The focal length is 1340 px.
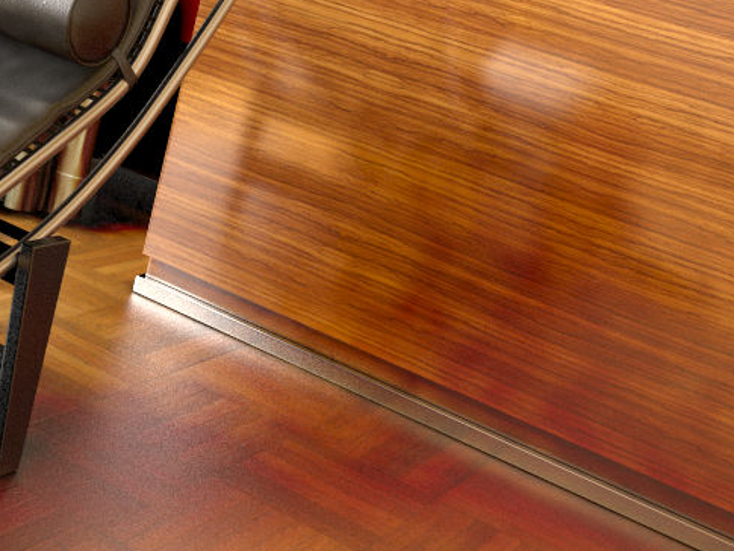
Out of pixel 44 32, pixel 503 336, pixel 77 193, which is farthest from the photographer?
pixel 503 336

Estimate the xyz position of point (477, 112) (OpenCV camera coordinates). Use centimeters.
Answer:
(19, -28, 226)

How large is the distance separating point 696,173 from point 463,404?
590 mm

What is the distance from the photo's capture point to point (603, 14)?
2.13 meters

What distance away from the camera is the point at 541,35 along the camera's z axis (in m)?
2.19

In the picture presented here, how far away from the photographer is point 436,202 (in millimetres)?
2319

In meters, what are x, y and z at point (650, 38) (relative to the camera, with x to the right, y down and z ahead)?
(0.45, -0.38, 2.11)

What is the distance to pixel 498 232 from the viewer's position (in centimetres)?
227

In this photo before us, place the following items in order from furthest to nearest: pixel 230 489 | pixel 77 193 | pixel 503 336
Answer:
pixel 503 336
pixel 230 489
pixel 77 193

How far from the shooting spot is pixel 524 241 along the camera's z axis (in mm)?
2255

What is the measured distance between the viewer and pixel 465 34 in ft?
7.37

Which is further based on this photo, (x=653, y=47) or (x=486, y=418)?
(x=486, y=418)

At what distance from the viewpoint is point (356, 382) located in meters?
2.46

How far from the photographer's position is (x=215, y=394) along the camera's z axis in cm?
230

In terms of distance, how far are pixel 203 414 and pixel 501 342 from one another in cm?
52

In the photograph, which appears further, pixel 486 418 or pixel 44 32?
pixel 486 418

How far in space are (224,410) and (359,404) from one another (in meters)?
0.28

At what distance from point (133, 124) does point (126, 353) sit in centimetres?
60

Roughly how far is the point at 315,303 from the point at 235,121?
371 mm

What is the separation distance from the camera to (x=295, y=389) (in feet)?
7.90

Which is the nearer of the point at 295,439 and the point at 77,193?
the point at 77,193

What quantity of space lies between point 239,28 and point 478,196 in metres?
0.56

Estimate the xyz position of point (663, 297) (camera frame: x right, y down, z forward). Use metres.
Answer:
(0.47, 0.03, 2.16)
